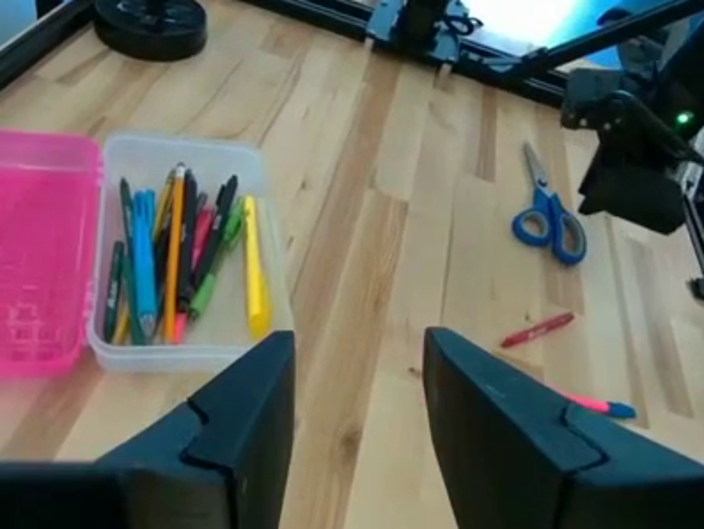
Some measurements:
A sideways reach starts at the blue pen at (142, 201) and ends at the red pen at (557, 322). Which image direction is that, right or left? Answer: right
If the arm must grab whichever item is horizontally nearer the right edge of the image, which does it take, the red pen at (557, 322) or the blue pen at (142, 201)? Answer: the red pen
